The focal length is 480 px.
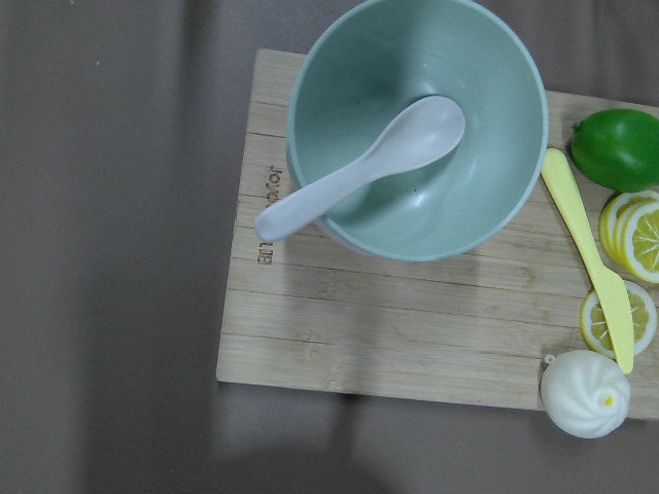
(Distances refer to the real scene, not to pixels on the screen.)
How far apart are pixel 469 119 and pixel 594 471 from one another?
0.28 m

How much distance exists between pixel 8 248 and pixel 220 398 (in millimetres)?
182

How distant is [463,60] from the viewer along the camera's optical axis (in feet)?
0.88

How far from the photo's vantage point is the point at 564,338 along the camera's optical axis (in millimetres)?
355

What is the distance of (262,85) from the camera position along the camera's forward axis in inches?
13.47

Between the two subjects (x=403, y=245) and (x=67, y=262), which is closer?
(x=403, y=245)

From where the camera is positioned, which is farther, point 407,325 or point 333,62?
point 407,325

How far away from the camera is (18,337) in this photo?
1.082 feet

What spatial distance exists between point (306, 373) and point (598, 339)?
21.7 centimetres

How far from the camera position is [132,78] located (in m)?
0.34

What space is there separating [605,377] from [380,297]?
161 mm

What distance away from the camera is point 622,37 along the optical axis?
0.38m

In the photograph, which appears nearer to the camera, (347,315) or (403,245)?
(403,245)

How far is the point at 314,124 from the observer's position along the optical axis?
0.26m

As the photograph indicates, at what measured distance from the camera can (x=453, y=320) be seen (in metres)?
0.35

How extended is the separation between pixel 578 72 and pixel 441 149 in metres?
0.17

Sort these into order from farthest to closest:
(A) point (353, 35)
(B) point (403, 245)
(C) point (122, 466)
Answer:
1. (C) point (122, 466)
2. (B) point (403, 245)
3. (A) point (353, 35)

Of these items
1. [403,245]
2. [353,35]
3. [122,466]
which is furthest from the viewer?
[122,466]

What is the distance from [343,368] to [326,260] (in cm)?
7.8

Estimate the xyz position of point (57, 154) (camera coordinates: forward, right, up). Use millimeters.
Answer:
(338, -195, 65)

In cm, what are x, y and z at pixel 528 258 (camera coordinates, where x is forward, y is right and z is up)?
(35.5, 14.8, -1.0)

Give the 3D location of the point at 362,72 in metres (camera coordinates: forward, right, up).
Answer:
(0.271, 0.018, 0.098)

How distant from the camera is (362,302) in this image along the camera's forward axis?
343 millimetres
